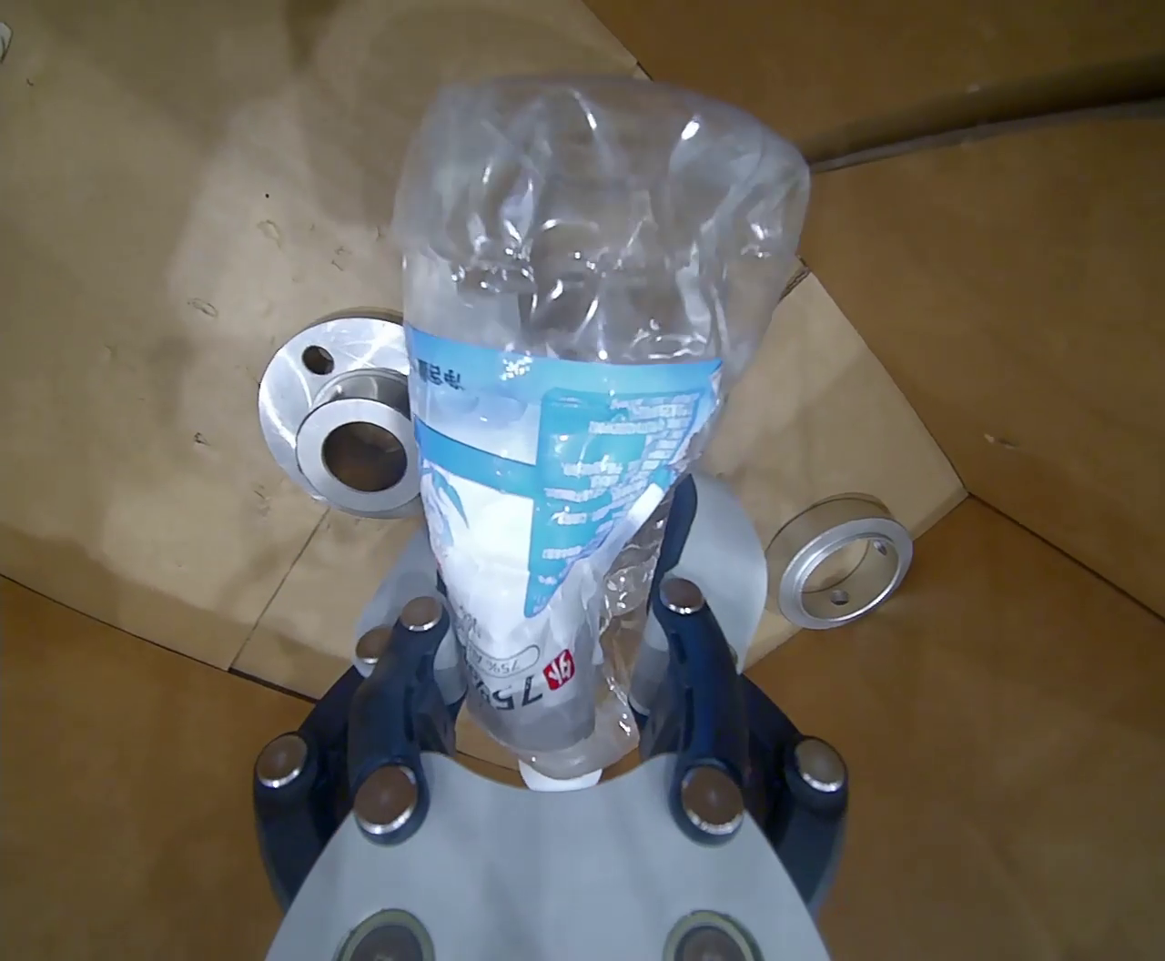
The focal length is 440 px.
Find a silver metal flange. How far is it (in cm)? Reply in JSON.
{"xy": [856, 525], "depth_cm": 14.9}
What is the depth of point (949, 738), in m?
0.130
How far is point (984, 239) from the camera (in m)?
0.062
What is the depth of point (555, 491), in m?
0.070
